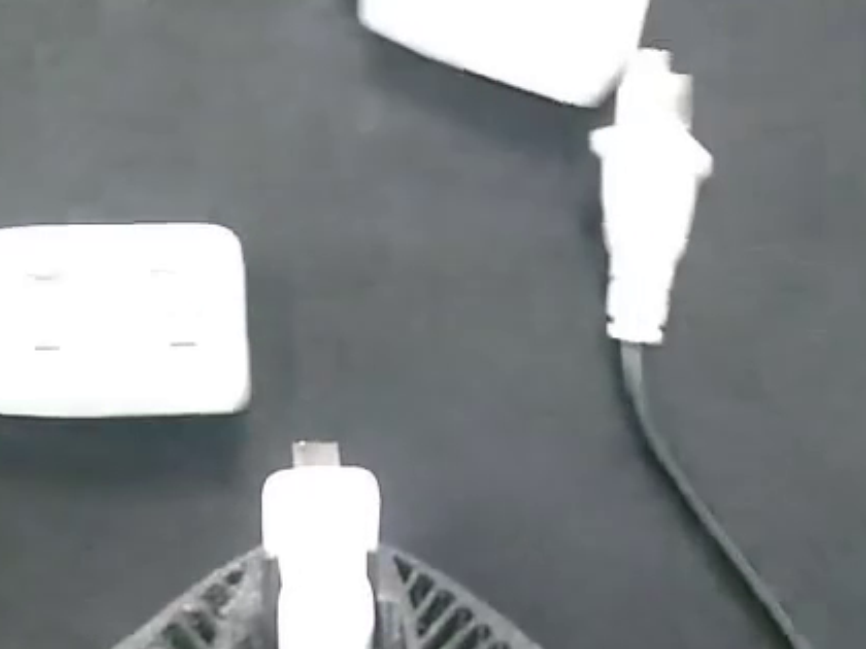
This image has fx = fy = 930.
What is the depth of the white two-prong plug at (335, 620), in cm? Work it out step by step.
Actual span ≈ 1.3 cm
Edges: (277, 620), (374, 620)
Span in pixels = 374 - 277 = 97 px
Distance = focal length · actual span / span in pixels = 930 · 1.3 / 97 = 12.5 cm
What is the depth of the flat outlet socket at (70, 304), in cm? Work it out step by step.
Actual span ≈ 3.2 cm
Edges: (68, 228), (73, 417)
Span in pixels = √((73 - 68)² + (417 - 228)²) = 189 px
Distance = focal length · actual span / span in pixels = 930 · 3.2 / 189 = 15.7 cm
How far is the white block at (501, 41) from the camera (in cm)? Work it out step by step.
Actual span ≈ 4.8 cm
Edges: (394, 41), (640, 41)
Span in pixels = 640 - 394 = 246 px
Distance = focal length · actual span / span in pixels = 930 · 4.8 / 246 = 18.1 cm
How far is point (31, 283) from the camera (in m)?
0.154
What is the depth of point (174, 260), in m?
0.156
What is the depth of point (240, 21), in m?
0.186
